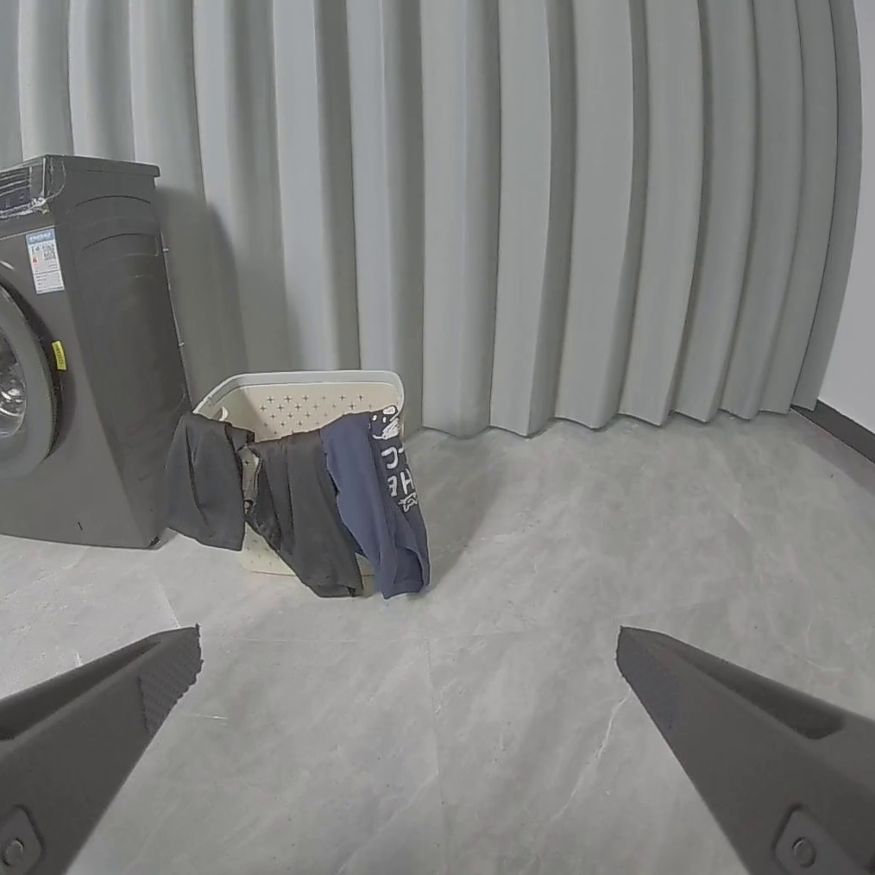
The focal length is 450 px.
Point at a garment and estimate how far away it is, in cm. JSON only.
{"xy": [377, 502], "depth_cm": 68.5}
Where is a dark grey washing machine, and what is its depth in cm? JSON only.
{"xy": [27, 281], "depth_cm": 65.3}
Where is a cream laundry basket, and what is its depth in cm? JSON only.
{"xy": [273, 406], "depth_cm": 96.4}
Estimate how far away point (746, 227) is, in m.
1.099
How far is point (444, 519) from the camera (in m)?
1.026
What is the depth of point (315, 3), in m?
0.853
